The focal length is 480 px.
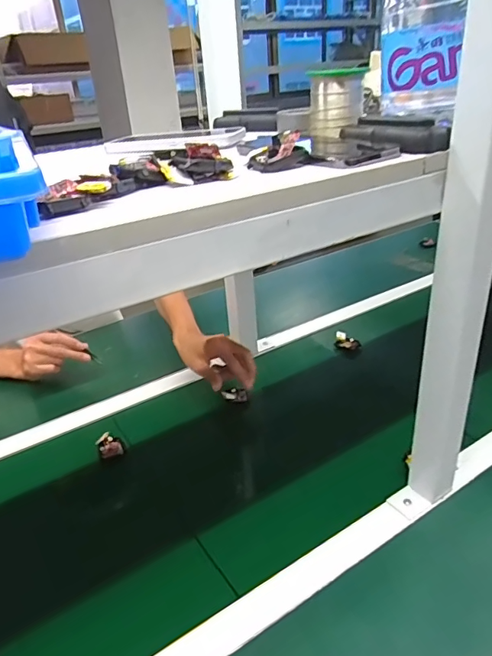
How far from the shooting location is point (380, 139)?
45.3 centimetres

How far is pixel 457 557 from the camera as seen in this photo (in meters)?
0.532

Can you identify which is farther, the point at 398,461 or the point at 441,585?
the point at 398,461

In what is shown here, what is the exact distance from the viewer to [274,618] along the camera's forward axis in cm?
48.1

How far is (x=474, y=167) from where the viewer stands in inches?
16.25

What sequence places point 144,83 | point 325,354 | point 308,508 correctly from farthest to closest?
point 144,83
point 325,354
point 308,508

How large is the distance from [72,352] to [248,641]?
55.9 centimetres

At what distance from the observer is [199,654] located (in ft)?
1.500

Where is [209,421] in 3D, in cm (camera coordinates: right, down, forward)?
(-6.0, 15.5, 79.8)

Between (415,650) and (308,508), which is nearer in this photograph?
(415,650)

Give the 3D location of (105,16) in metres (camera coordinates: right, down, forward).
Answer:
(-0.644, -1.431, 2.212)

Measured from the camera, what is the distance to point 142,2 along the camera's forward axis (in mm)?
2201

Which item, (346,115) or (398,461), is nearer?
(346,115)

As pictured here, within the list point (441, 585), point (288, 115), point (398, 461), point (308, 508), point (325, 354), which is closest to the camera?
point (441, 585)

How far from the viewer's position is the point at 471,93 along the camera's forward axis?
0.396 m

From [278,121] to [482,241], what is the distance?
28.5cm

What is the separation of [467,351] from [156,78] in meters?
2.399

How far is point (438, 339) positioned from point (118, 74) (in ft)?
7.743

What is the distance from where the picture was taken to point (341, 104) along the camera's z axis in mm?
506

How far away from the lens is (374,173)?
0.399 meters

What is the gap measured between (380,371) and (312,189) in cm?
58.9

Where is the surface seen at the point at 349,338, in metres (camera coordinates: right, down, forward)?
(0.198, 0.020, 0.919)

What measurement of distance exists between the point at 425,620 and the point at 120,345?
2.744 feet
